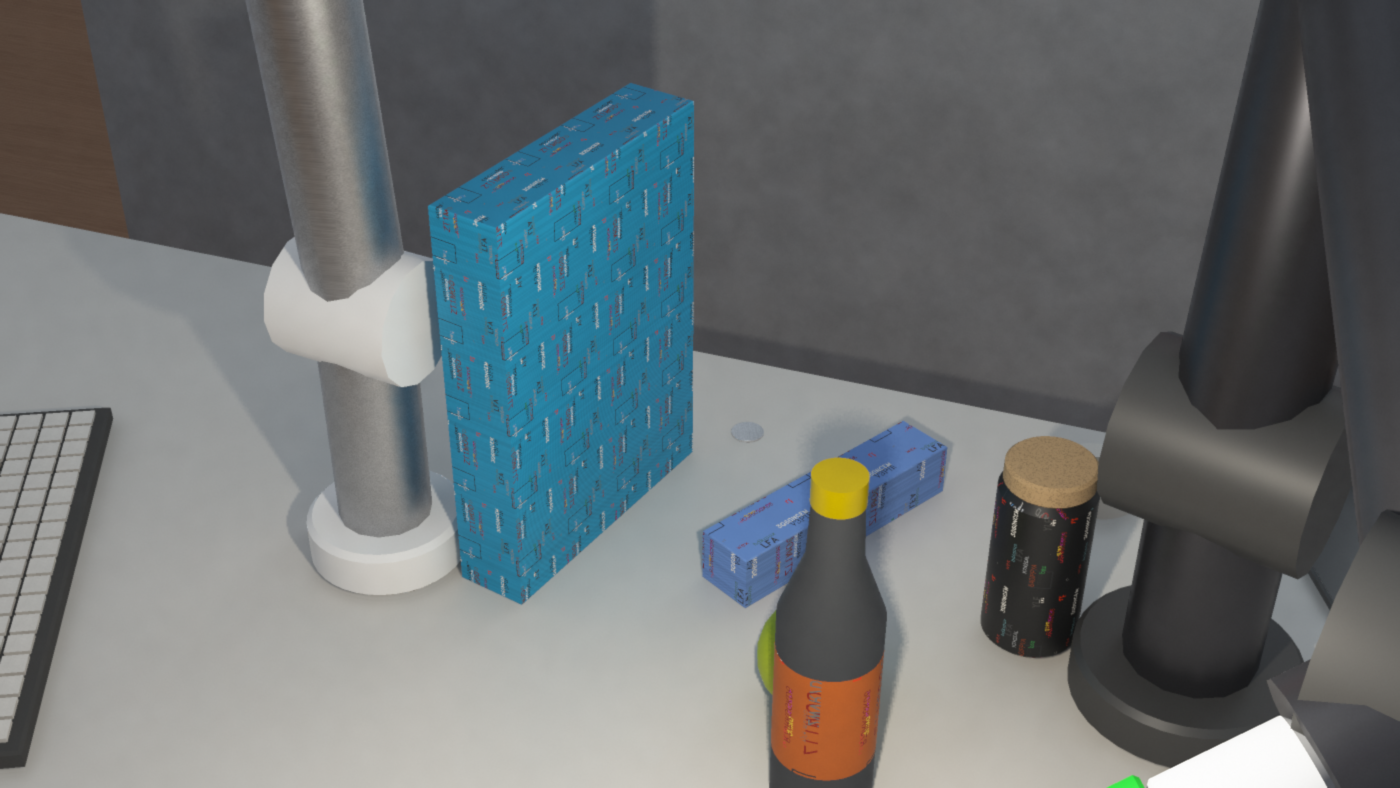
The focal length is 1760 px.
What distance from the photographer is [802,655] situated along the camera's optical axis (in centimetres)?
93.7

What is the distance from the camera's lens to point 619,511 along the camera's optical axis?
1236mm

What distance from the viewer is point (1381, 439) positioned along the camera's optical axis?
2.266ft

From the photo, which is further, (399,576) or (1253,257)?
(399,576)

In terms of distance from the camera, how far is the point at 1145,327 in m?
1.665

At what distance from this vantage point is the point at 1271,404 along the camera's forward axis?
36.66 inches

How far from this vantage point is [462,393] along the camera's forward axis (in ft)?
3.575

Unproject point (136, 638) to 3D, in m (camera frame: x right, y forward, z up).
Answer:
(-0.363, 1.134, -0.158)

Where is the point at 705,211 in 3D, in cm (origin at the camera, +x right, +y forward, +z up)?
(0.5, 176.2, 18.3)

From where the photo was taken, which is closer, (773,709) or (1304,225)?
(1304,225)

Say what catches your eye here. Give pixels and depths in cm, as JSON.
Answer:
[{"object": "jar", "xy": [1040, 546], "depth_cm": 106.5}]

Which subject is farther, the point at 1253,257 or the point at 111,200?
the point at 111,200

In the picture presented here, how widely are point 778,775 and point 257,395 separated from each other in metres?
0.571

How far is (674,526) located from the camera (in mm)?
1232

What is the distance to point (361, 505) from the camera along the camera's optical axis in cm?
115.2

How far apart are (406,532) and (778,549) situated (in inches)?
9.73

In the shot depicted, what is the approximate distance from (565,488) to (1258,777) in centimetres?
59.4

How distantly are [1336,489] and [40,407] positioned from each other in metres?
0.935
